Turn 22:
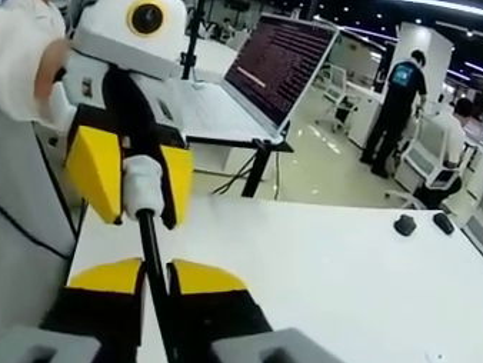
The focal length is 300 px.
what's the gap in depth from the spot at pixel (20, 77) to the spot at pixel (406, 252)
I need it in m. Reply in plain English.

Close to 0.472 m.

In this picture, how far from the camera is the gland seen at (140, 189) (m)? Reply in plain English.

Roughly 0.133 m.

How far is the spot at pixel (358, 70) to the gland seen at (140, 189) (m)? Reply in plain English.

The distance is about 6.065 m.

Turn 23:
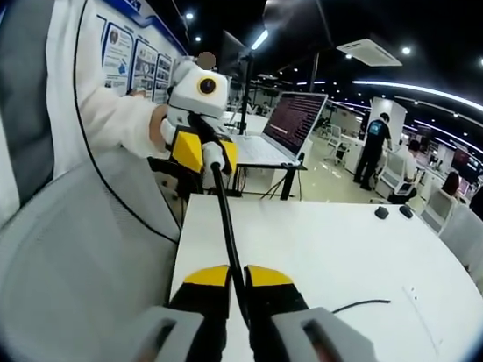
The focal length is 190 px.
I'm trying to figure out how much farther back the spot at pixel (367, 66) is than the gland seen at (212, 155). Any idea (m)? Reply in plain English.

Roughly 2.760 m farther from the camera.

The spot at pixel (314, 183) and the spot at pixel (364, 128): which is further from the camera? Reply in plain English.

The spot at pixel (364, 128) is the more distant one.

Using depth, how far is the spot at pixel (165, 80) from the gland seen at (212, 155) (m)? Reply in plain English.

I get 3.917 m.

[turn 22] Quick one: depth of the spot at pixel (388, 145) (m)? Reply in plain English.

I'd say 3.376 m.

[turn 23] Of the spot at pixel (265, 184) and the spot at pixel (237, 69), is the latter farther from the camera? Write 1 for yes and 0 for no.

0

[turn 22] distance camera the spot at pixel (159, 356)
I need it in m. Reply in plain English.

The depth is 0.302 m.

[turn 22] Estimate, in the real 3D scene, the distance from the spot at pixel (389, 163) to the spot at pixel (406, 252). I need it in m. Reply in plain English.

I get 3.185 m.

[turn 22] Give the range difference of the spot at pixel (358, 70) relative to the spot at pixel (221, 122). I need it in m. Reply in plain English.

The spot at pixel (358, 70) sits 4.729 m further back.

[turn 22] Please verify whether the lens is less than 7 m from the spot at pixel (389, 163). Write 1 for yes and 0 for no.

1

